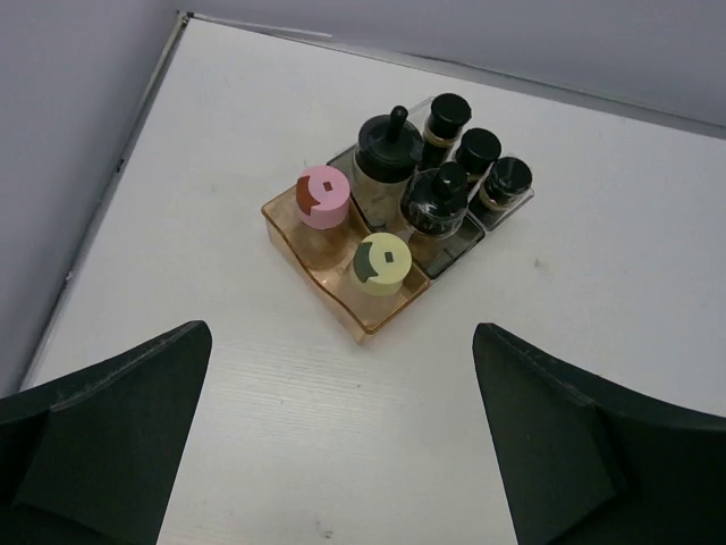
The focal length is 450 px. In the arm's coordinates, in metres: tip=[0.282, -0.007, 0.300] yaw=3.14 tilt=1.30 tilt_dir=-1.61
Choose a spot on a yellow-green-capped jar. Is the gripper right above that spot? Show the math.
Yellow-green-capped jar: pixel (382, 262)
Where the gripper would land: (311, 423)
Offset right in the image ≈ 0.048 m
Offset up in the image ≈ 0.111 m
Image right, in the arm's axes = (cos(yaw), sin(yaw)) = (cos(3.14), sin(3.14)) = (-1.000, 0.002)
Image up, in the arm's axes = (-sin(yaw), cos(yaw)) = (-0.002, -1.000)
Move = offset right × image right + offset up × image up = 0.048 × (-1.000, 0.002) + 0.111 × (-0.002, -1.000) = (-0.048, -0.111) m
Target = tip + move = (0.282, -0.007) + (-0.048, -0.111) = (0.234, -0.118) m
Distance to move = √((-0.048)² + (-0.111)²) = 0.121 m
Lined up (within 0.02 m)? 0.121 ≥ 0.02, so no
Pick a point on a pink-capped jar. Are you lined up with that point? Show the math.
Pink-capped jar: pixel (322, 196)
Where the gripper would land: (311, 423)
Offset right in the image ≈ -0.002 m
Offset up in the image ≈ 0.172 m
Image right, in the arm's axes = (cos(yaw), sin(yaw)) = (cos(3.14), sin(3.14)) = (-1.000, 0.002)
Image up, in the arm's axes = (-sin(yaw), cos(yaw)) = (-0.002, -1.000)
Move = offset right × image right + offset up × image up = -0.002 × (-1.000, 0.002) + 0.172 × (-0.002, -1.000) = (0.002, -0.172) m
Target = tip + move = (0.282, -0.007) + (0.002, -0.172) = (0.284, -0.179) m
Distance to move = √(0.002² + (-0.172)²) = 0.172 m
Lined up (within 0.02 m)? 0.172 ≥ 0.02, so no
